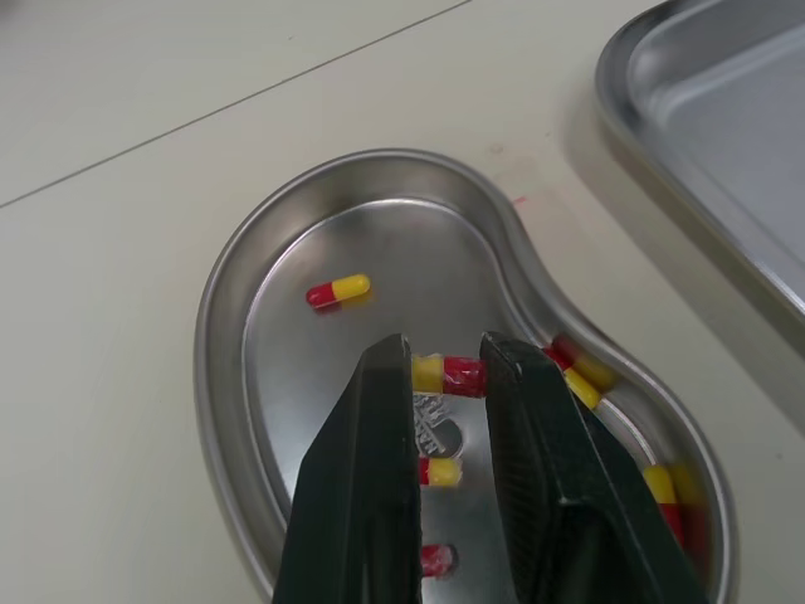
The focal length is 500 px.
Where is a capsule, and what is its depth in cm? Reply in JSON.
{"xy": [340, 290], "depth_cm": 17.2}
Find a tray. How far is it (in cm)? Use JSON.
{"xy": [409, 219], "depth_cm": 18.1}
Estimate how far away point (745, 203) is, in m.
0.174
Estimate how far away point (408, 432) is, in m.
0.068
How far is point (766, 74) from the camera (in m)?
0.200
